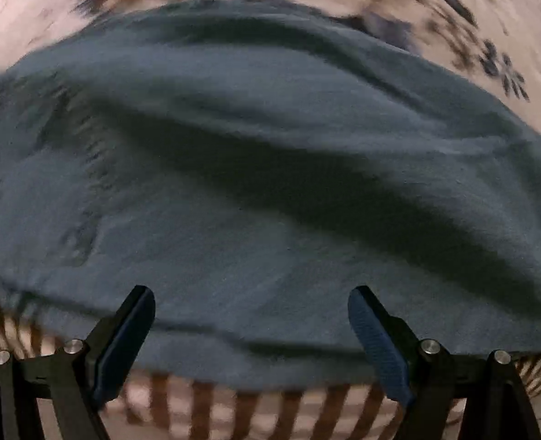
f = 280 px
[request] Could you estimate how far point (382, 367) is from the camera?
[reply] 7.9cm, roughly.
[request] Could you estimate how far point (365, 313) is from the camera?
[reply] 9.8cm, roughly.
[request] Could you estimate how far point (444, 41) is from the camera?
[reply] 24.1cm, roughly.
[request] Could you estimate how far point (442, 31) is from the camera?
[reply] 24.1cm, roughly.
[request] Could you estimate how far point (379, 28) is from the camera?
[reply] 24.1cm, roughly.
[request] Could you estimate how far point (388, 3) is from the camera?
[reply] 24.1cm, roughly.
